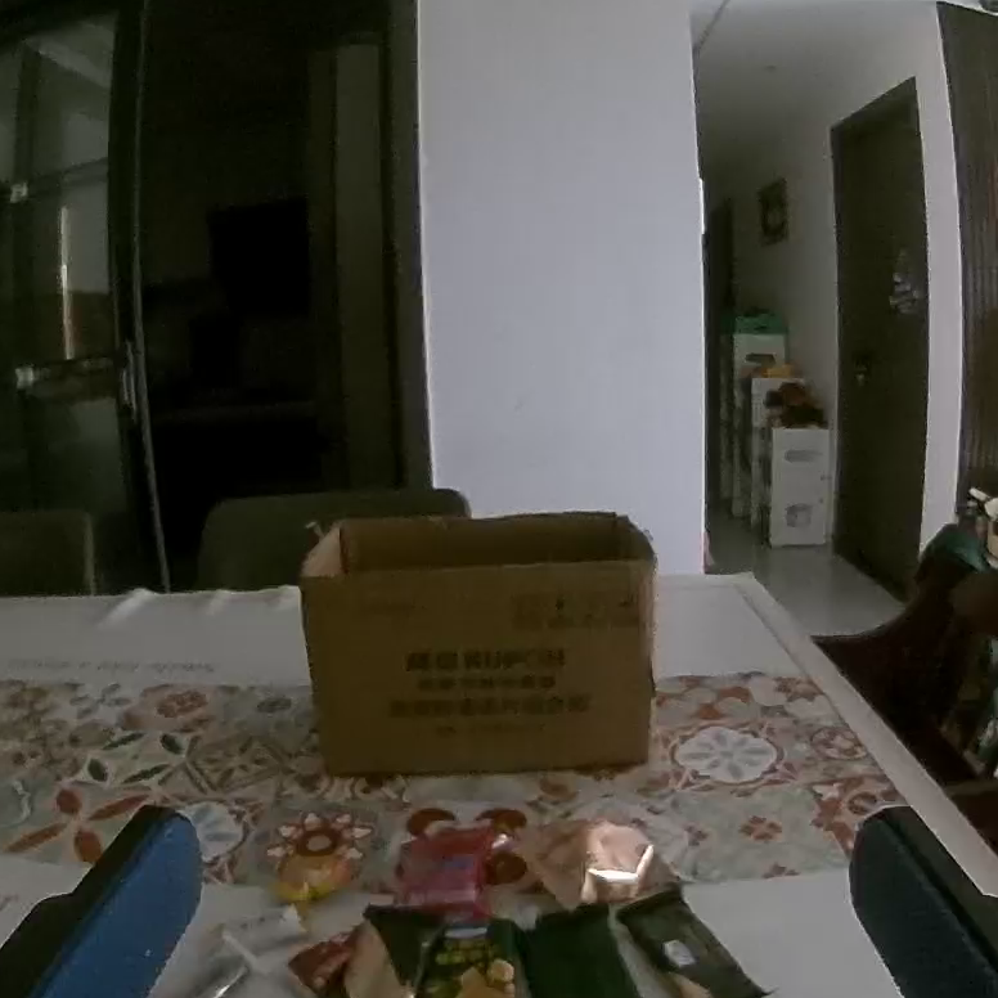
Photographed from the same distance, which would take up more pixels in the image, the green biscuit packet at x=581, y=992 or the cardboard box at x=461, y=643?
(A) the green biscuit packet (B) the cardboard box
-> (B) the cardboard box
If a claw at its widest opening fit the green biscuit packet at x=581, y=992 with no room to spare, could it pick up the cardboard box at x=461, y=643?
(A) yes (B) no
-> (B) no
